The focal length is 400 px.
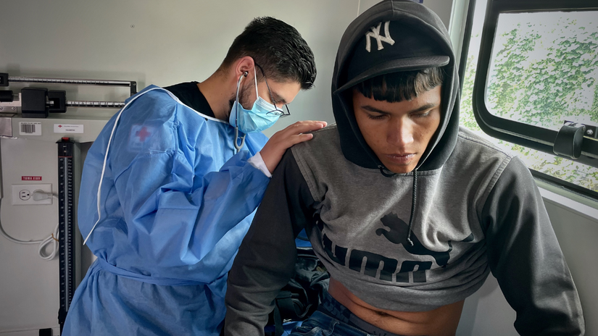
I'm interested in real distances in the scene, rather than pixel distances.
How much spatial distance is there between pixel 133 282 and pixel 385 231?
0.95 meters

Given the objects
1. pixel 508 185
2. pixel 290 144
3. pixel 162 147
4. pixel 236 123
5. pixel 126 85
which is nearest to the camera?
pixel 508 185

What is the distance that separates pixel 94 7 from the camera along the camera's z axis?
2.28 metres

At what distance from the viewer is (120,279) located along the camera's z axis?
146 centimetres

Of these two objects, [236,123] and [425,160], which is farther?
[236,123]

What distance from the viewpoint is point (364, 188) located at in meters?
1.10

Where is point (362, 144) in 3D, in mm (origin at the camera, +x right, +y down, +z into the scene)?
(163, -60, 1011)

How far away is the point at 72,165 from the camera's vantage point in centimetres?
231

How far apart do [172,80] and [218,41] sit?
38 cm

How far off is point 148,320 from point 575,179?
58.9 inches

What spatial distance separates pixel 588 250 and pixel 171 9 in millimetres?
2326

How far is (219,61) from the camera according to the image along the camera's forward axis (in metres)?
2.47

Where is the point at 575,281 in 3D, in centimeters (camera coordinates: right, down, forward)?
(74, 30, 105)

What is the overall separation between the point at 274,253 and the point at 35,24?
2.09m

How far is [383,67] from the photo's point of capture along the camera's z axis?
0.86 meters

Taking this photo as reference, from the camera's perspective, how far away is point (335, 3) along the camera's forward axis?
2521 mm

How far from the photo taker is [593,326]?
38.8 inches

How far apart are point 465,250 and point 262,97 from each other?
1.02 meters

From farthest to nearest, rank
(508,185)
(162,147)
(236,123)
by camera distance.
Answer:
(236,123) → (162,147) → (508,185)

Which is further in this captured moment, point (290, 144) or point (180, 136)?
point (180, 136)

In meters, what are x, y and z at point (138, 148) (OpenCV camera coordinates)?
(-0.57, -0.07, 1.40)

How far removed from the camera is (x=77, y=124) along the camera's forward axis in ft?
7.49

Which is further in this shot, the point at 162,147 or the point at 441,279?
the point at 162,147
